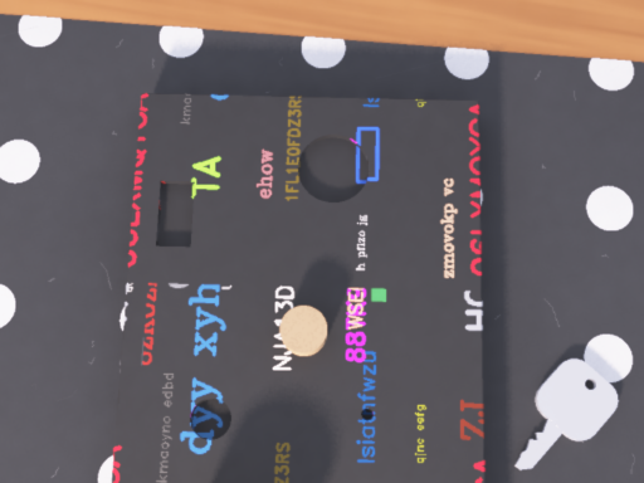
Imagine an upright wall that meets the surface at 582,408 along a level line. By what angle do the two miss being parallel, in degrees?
90
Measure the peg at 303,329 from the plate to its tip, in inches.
0.4
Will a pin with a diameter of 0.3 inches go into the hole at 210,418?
Yes.
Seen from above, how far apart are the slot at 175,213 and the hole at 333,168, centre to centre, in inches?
2.3
